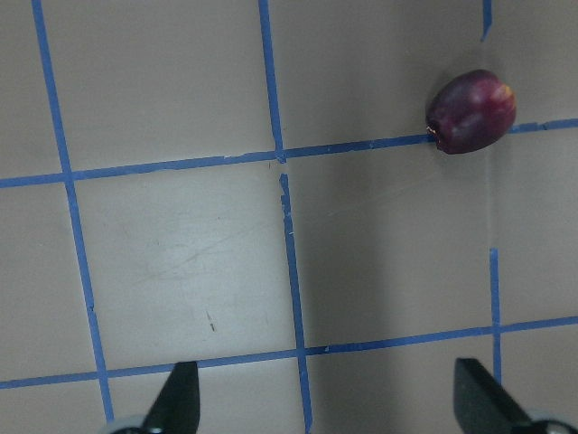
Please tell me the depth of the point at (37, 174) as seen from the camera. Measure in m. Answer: It's roughly 0.463 metres from the lens.
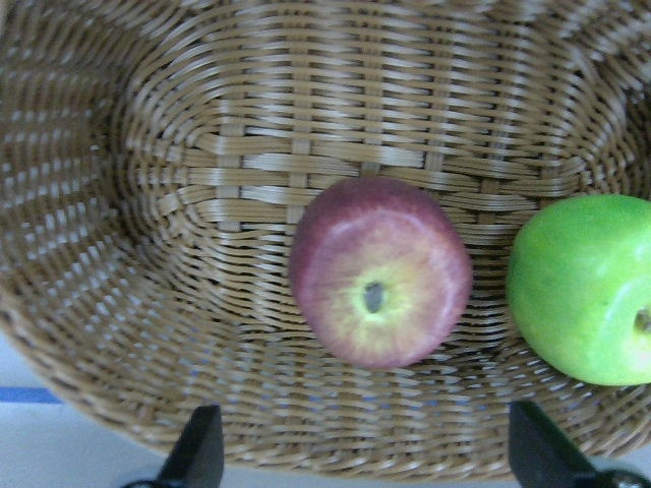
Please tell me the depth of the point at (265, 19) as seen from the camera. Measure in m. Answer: It's roughly 0.210 metres from the lens.
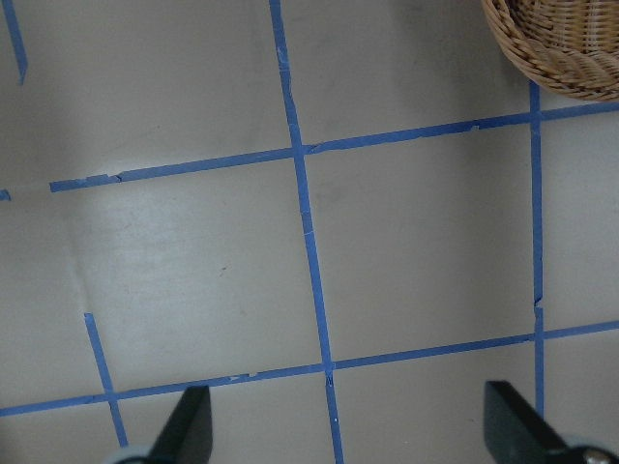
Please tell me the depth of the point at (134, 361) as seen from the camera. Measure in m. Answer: It's roughly 0.492 metres from the lens.
